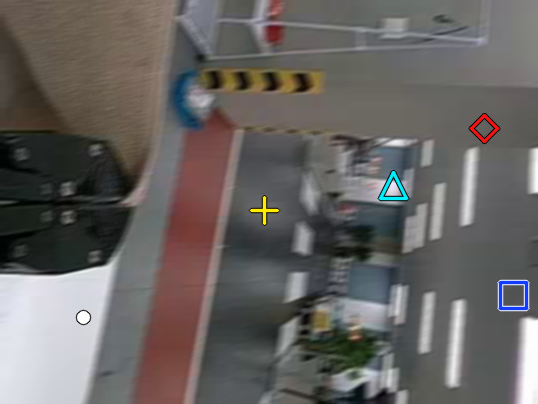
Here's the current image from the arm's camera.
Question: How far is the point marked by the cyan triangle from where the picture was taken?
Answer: 1446 centimeters

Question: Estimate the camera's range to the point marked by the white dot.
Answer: 47 centimeters

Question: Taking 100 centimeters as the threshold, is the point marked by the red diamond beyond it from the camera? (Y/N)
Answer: Y

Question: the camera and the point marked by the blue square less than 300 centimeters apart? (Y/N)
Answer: N

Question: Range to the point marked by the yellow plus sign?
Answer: 445 centimeters

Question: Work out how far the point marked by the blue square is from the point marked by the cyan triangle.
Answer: 1096 centimeters

